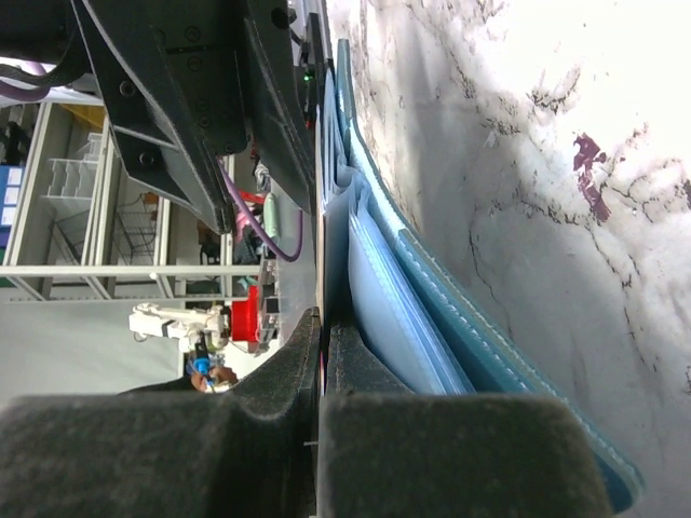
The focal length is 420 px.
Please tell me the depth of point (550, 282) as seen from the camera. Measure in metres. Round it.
In this image, the depth of point (550, 282) is roughly 0.13 metres.
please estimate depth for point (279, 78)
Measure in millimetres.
Point (279, 78) is at a depth of 167 millimetres.
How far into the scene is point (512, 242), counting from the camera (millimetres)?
The range from the camera to point (512, 242) is 144 millimetres.
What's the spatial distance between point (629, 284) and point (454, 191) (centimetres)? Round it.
As the crow flies, point (629, 284) to point (454, 191) is 9 centimetres.
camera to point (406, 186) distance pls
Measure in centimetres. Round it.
The camera is separated from point (406, 186) by 23 centimetres.
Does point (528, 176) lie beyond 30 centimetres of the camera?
Nope.
